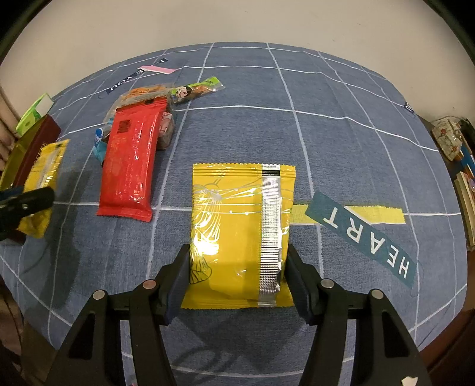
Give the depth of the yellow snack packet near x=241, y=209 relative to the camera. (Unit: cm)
It's 11.4 cm away.
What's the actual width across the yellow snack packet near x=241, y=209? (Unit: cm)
6.0 cm or so.
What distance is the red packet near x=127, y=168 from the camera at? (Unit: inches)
Its depth is about 5.2 in.
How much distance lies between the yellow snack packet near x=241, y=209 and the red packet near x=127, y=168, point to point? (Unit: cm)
That's roughly 10.1 cm.
